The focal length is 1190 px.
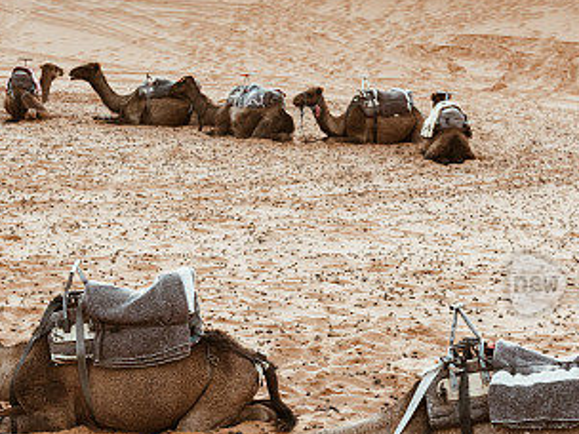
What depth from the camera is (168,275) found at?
24.9 ft

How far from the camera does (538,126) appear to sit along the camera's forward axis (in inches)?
938

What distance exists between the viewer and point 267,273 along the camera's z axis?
39.7 ft

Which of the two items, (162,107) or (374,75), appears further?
(374,75)

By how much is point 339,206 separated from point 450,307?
4.84m

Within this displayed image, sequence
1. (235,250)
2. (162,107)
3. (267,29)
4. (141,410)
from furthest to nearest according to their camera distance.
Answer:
(267,29) → (162,107) → (235,250) → (141,410)

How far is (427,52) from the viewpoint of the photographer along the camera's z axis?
34.0 metres

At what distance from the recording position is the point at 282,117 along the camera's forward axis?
2113cm

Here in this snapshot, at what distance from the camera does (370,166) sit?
19.2 m

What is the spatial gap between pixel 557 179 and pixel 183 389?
11569 millimetres

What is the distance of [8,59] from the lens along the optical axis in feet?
97.8

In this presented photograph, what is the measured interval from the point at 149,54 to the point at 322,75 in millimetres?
5244

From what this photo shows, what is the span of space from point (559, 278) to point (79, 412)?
6157 millimetres

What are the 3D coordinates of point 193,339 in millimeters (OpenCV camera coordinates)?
(-619, 790, 7596)

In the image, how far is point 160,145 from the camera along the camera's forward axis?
20.0 m

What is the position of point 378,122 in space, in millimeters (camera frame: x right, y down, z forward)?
(1511, -1625, 20993)

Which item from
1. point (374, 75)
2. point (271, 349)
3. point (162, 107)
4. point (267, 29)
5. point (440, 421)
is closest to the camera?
point (440, 421)

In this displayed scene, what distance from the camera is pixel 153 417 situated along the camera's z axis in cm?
765

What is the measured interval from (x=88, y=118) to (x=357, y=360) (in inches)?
561

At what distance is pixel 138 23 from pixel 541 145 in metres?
18.7

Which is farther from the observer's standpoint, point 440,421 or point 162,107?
point 162,107

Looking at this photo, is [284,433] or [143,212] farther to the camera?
[143,212]

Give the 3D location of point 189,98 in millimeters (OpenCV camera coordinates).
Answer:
(-1869, -2210, 22161)
